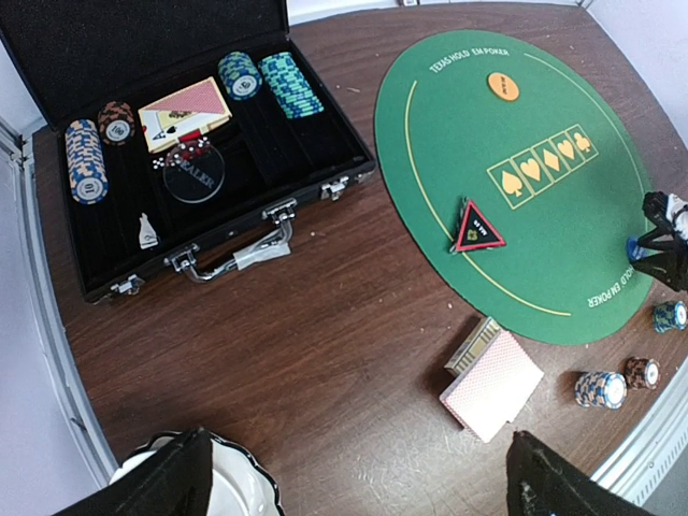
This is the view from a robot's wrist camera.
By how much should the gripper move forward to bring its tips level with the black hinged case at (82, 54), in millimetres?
254 millimeters.
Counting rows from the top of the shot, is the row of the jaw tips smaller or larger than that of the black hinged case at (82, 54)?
Larger.
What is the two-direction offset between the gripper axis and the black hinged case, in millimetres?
Left by 280 millimeters, then up by 182 millimeters.
